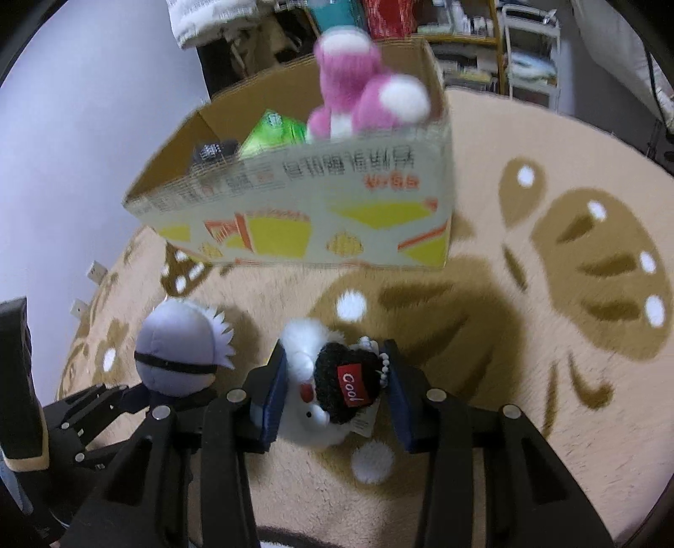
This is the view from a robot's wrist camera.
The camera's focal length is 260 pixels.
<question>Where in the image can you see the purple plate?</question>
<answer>not visible</answer>
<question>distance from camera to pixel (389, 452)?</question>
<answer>123 mm</answer>
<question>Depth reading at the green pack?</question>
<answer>149 mm</answer>
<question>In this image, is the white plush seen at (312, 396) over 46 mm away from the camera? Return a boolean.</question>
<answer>true</answer>
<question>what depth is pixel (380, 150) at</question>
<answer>89 mm</answer>
